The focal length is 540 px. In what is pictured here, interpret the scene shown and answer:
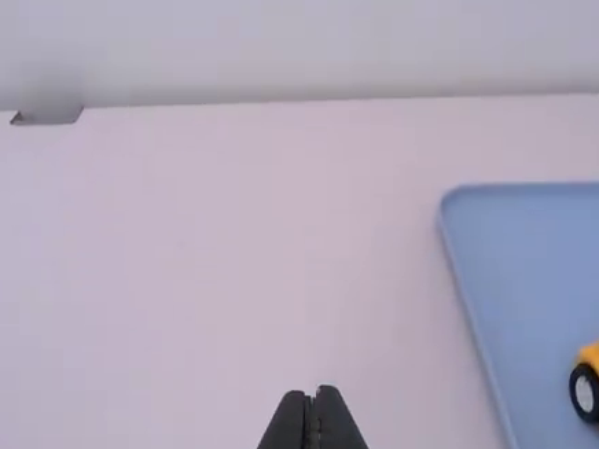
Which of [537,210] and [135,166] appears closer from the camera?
[537,210]

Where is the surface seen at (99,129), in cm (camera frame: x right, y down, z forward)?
(-19.0, -9.0, 51.2)

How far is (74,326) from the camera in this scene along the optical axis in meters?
0.330

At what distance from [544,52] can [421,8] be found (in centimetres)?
13.9

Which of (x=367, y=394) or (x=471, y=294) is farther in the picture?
(x=471, y=294)

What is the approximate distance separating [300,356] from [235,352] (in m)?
0.038

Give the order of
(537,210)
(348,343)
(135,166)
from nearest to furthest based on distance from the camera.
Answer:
(348,343) < (537,210) < (135,166)

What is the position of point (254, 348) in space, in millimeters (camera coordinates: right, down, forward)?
(-26, 72, 314)

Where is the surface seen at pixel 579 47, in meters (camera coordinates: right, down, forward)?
(0.283, -0.180, 0.537)

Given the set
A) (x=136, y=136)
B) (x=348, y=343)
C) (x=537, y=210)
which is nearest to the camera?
(x=348, y=343)

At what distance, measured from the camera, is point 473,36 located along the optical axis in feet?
1.737

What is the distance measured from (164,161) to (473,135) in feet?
0.913

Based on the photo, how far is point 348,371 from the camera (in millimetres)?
302

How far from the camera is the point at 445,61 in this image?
21.46 inches

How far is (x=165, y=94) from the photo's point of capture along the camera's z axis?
0.562 meters

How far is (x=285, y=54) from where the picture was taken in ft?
1.766

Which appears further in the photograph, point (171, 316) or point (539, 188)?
point (539, 188)

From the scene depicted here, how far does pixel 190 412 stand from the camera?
284 mm

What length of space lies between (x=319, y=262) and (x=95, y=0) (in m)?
0.341

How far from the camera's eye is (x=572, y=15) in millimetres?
518

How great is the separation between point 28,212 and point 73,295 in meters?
0.108

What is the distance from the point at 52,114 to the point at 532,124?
485 mm

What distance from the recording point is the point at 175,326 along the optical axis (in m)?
0.328
